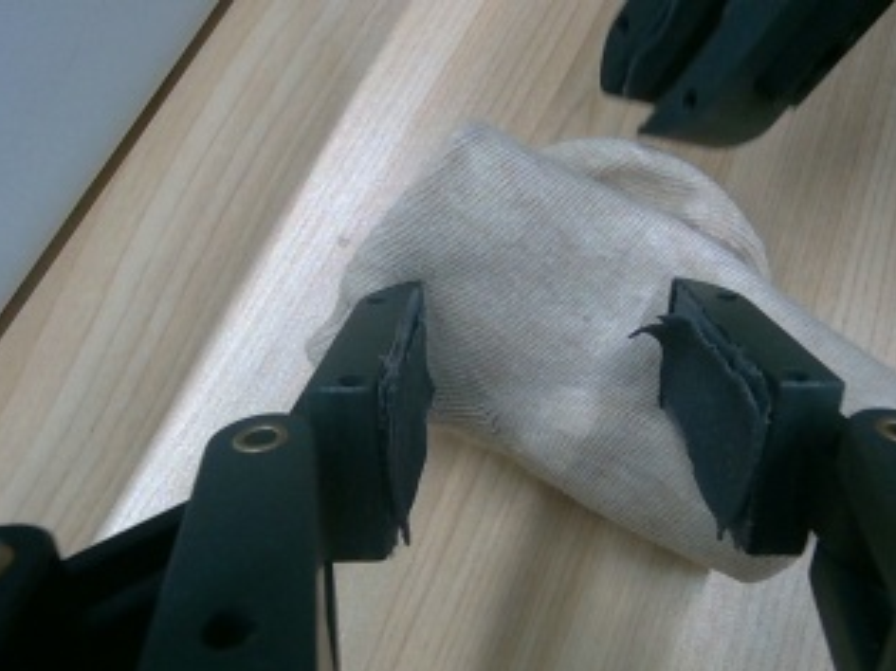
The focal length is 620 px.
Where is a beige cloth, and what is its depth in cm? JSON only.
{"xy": [547, 237], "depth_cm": 9.9}
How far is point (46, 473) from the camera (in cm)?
12.7
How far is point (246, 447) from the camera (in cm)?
6.9
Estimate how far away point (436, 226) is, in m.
0.097
